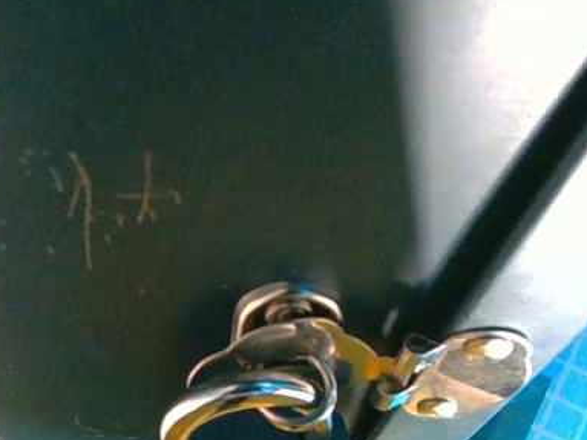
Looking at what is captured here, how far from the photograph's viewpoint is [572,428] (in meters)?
0.612

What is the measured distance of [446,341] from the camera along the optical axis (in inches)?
2.87

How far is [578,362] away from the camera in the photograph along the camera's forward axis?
2.076 ft

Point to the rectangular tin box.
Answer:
(98, 140)

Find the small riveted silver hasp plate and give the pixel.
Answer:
[469, 367]

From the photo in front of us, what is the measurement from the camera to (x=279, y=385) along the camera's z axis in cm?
6.8

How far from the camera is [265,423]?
8.1 centimetres

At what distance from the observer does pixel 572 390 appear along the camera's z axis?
2.049 ft
